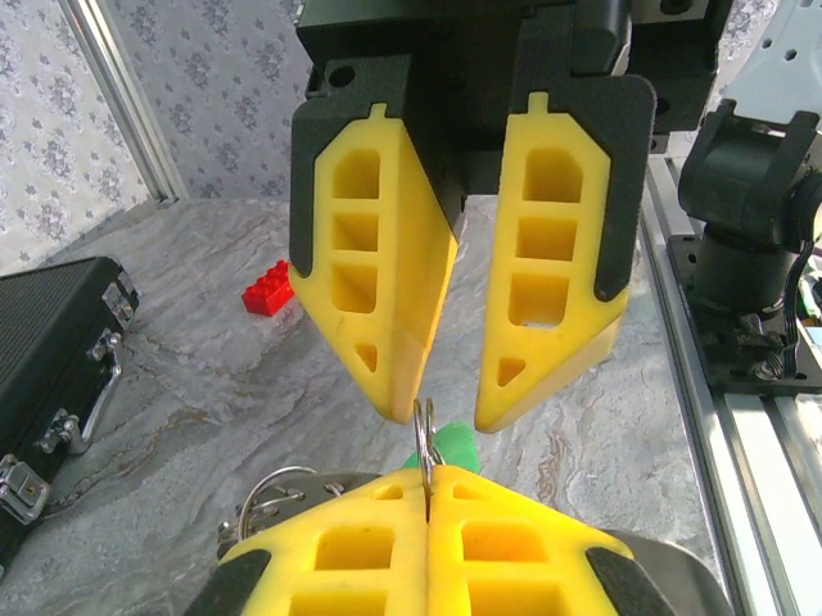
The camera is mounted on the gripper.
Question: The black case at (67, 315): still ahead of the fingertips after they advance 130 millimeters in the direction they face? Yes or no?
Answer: Yes

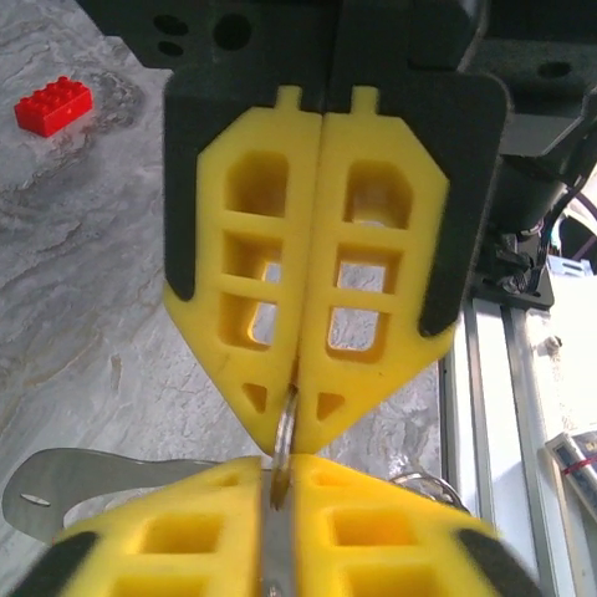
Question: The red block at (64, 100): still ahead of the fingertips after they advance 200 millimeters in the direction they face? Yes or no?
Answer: Yes

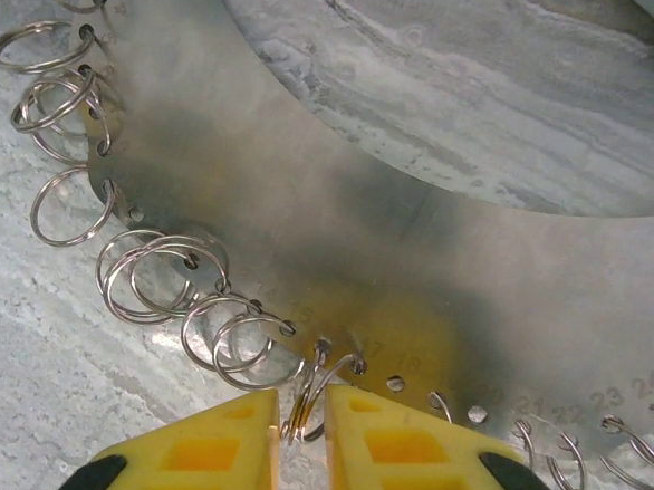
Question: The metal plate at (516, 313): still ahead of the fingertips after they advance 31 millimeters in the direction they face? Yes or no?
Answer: No

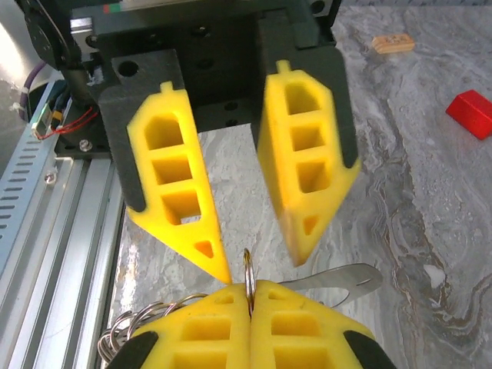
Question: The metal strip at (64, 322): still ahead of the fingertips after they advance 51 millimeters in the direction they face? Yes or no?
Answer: Yes

